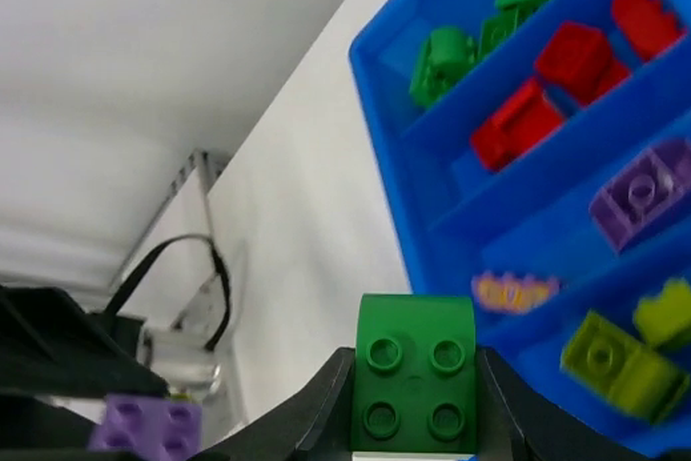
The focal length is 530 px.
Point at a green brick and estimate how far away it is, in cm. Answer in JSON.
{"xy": [413, 383], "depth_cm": 13.8}
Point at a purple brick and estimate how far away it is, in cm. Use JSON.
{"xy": [153, 428], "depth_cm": 17.8}
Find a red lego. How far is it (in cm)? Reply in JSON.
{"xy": [650, 28], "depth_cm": 29.2}
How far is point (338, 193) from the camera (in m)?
0.53
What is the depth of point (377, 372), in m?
0.14
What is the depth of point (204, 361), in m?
0.59
